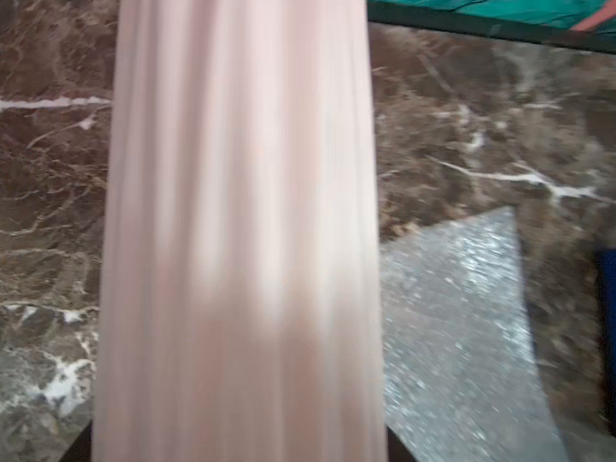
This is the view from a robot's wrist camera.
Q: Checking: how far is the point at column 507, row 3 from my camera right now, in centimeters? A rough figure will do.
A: 40 cm
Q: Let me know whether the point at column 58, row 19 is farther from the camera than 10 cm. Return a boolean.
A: true
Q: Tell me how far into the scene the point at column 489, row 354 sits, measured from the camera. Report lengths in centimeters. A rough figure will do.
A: 32 cm
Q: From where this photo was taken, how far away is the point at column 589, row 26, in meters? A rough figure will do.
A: 0.45 m
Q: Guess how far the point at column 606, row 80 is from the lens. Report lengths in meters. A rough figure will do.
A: 0.44 m
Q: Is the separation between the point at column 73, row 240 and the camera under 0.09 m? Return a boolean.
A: false
